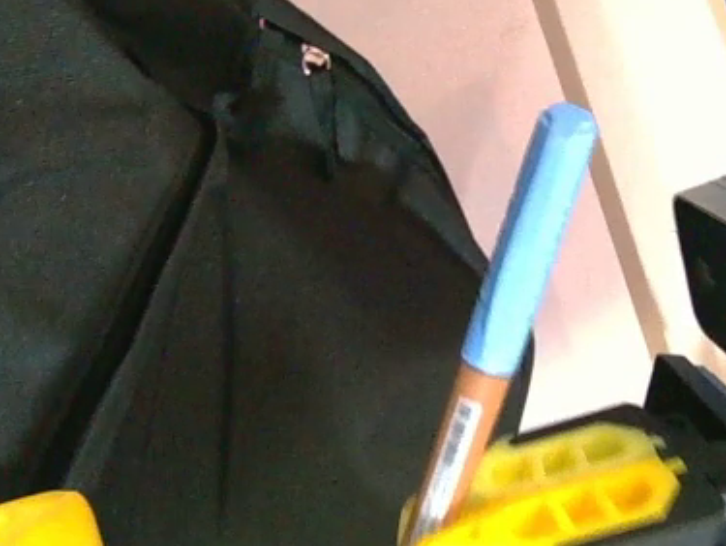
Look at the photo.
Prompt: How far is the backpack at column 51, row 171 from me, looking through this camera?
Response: Roughly 217 millimetres

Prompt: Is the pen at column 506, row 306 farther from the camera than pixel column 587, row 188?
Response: Nope

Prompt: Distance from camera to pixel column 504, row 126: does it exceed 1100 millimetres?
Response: Nope

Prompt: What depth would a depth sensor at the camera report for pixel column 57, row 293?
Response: Roughly 216 millimetres

